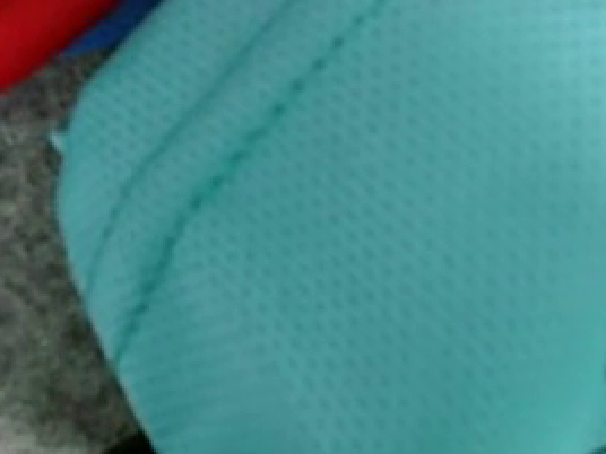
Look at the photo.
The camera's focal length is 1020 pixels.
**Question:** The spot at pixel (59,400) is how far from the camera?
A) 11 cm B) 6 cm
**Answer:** A) 11 cm

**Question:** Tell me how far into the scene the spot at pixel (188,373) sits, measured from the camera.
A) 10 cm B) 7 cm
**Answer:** A) 10 cm

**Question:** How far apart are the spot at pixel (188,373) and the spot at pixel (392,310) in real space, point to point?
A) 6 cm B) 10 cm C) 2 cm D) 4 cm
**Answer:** C) 2 cm

